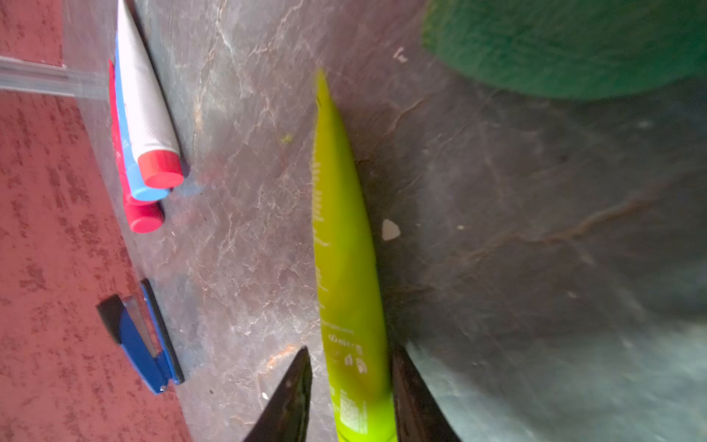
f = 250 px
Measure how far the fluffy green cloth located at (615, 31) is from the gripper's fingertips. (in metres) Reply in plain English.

The separation between the fingertips and the fluffy green cloth located at (615, 31) measures 0.114 metres.

